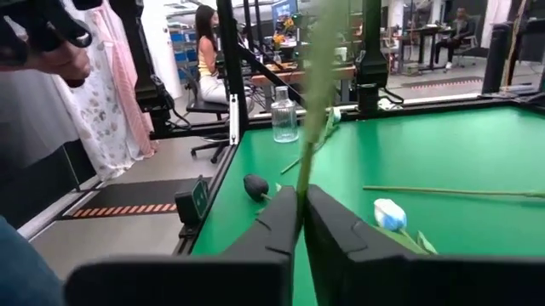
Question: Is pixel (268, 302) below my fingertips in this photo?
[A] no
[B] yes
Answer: B

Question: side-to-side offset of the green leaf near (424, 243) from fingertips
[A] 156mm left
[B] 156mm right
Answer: B

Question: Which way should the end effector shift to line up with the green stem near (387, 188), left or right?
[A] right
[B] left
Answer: A

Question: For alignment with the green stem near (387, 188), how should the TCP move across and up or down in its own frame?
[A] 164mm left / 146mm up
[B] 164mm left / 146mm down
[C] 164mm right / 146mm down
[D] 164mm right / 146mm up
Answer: C

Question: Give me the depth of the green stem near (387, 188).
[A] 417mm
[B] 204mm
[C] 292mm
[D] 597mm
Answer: A

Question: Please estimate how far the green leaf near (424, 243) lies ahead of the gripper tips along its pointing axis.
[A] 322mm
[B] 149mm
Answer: B

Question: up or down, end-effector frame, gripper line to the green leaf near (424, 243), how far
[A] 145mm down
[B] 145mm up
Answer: A

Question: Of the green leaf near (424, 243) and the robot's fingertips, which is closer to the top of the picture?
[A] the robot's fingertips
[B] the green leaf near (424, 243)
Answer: A

